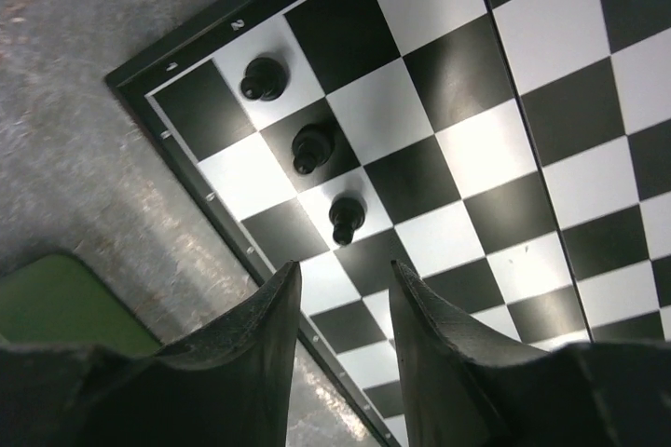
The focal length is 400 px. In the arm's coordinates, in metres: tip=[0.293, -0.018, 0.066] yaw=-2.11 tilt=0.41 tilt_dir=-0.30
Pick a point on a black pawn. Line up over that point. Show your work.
Black pawn: at (347, 211)
Spot straight below the gripper: (348, 246)
Error right in the picture ≈ -0.001 m
Error up in the picture ≈ 0.010 m
Picture right, in the arm's axes = (cos(yaw), sin(yaw)) = (cos(-2.11), sin(-2.11)) = (-0.513, -0.858)
Picture up, in the arm's axes = (-sin(yaw), cos(yaw)) = (0.858, -0.513)
Move = error right × picture right + error up × picture up = -0.001 × (-0.513, -0.858) + 0.010 × (0.858, -0.513) = (0.009, -0.004) m
Target = tip + move = (0.293, -0.018) + (0.009, -0.004) = (0.302, -0.022) m
Distance to move = √(0.009² + (-0.004)²) = 0.010 m
Lined up before the move (within 0.02 m)? 0.010 < 0.02, so yes
